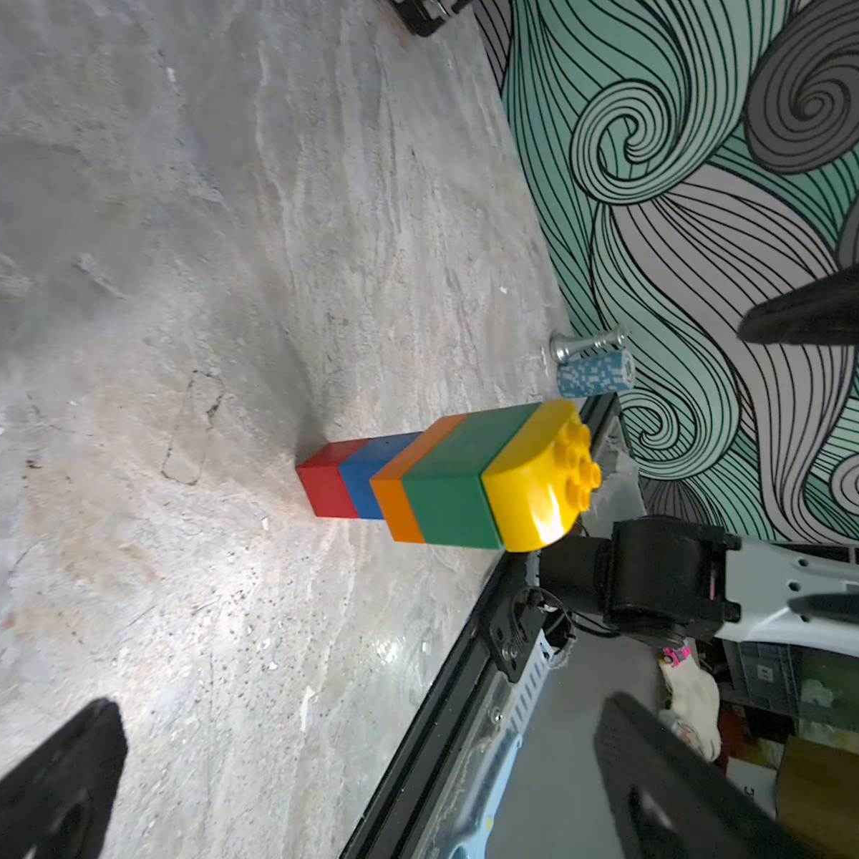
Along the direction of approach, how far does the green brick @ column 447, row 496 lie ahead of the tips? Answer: 10.4 centimeters
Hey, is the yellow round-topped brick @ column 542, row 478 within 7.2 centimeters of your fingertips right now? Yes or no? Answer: No
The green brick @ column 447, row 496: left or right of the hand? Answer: Right
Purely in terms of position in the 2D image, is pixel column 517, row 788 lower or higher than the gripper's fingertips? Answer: Lower
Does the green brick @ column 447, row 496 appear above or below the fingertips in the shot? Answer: Above
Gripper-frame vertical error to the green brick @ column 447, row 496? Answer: Down 2.1 centimeters
